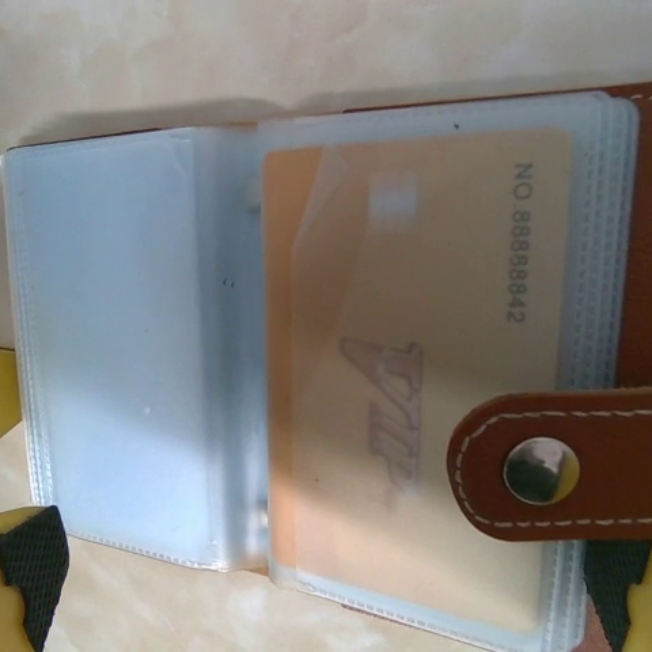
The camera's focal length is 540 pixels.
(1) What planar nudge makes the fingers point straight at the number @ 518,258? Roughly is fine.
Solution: Shift 3 cm to the right and 5 cm up.
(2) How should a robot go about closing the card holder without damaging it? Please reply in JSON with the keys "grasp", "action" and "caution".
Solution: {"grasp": "hold the leather cover by its outer edge", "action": "move the strap clear, fold the two sides together, then bring the strap around and press the snap shut", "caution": "avoid creasing the clear plastic sleeves or bending the card"}
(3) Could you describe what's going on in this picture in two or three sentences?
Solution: A brown leather card holder with white stitching lies open on a pale, marbled surface, showing its clear plastic sleeves. One sleeve holds a golden-tan card, and a strap with a metal snap reaches over it. Yellow and black gripper fingertips are visible at the lower left and right edges.
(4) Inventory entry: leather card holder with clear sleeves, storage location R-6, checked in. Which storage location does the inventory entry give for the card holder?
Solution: The entry gives its storage location as R-6.
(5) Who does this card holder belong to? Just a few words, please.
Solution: Can't tell from the photo.
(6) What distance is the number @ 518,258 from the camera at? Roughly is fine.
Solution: Somewhere near 8 cm.
